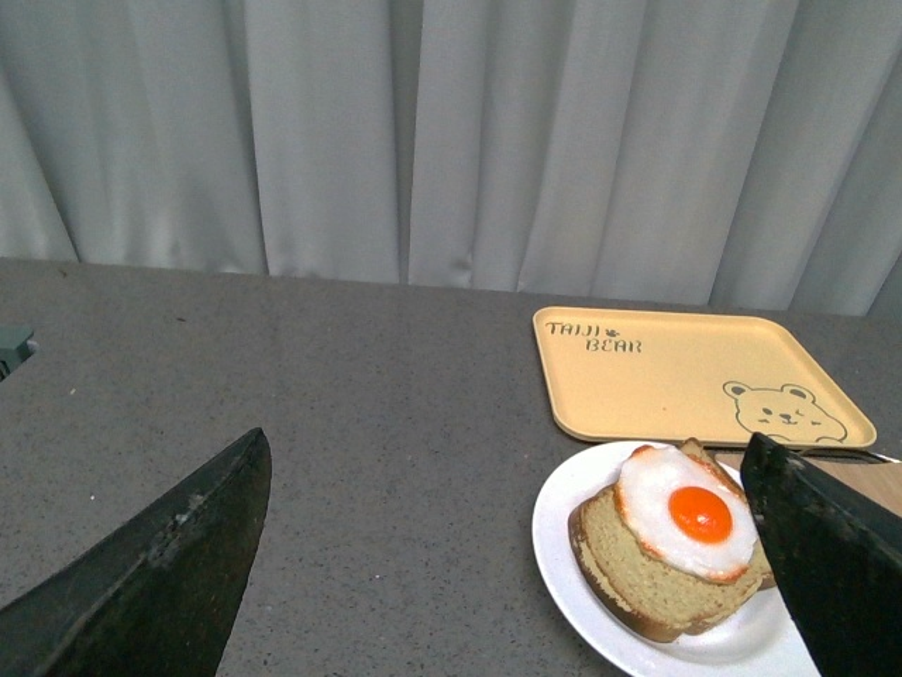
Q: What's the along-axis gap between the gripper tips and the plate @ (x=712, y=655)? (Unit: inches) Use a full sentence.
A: Depth-wise, along the approach, the plate @ (x=712, y=655) lies in front of the fingers by 4.8 in.
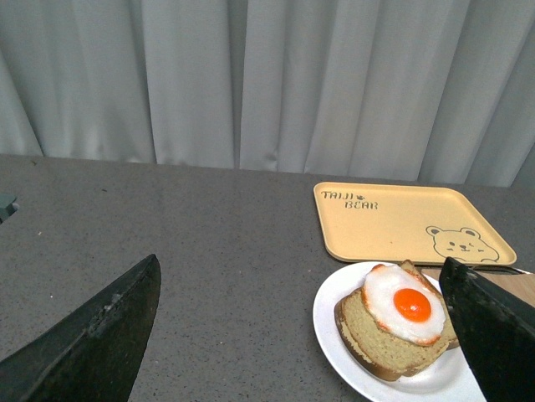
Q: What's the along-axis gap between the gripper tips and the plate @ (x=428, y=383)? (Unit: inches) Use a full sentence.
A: Depth-wise, along the approach, the plate @ (x=428, y=383) lies in front of the fingers by 5.1 in.
